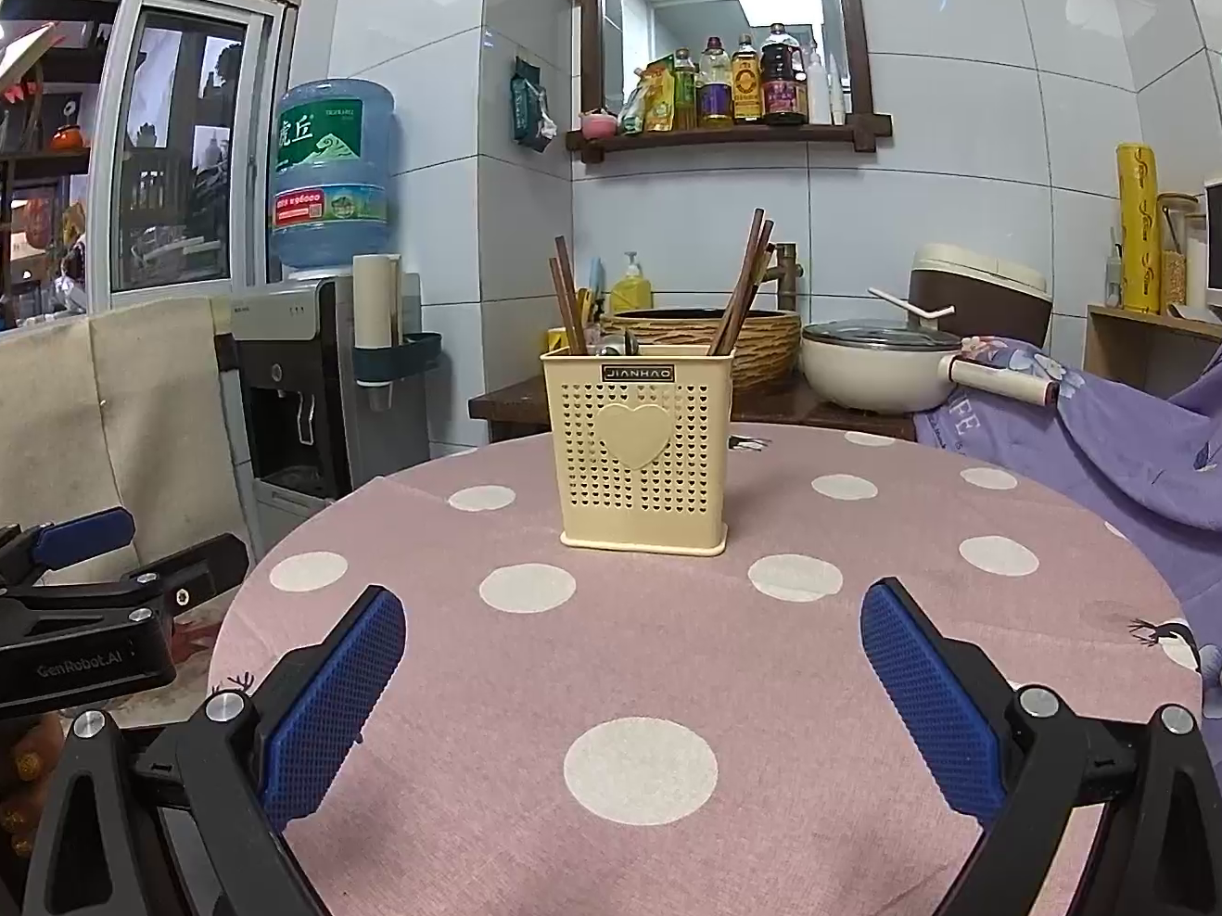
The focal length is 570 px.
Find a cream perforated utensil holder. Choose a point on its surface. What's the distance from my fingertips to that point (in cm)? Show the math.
Where the fingertips would meet: pixel (639, 580), depth ≈ 12.9 cm
Cream perforated utensil holder: pixel (637, 424), depth ≈ 41.4 cm
Ahead = object depth - fingertip depth = 41.4 - 12.9 = 28.5 cm
Right of the fingertips ≈ 0.1 cm
Down from the fingertips ≈ -3.6 cm
Straight-line distance = sqrt(ahead^2 + right^2 + down^2) = sqrt(28.5^2 + 0.1^2 + (-3.6)^2) = 28.7 cm
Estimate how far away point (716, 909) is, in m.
0.147
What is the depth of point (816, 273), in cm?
121.7
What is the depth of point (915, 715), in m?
0.084
